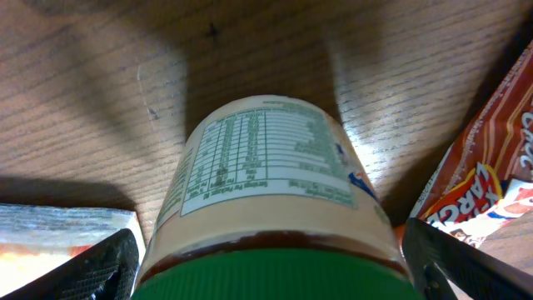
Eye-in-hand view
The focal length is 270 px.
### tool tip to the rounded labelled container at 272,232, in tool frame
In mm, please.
2 millimetres to the right / 36 millimetres up / 32 millimetres back

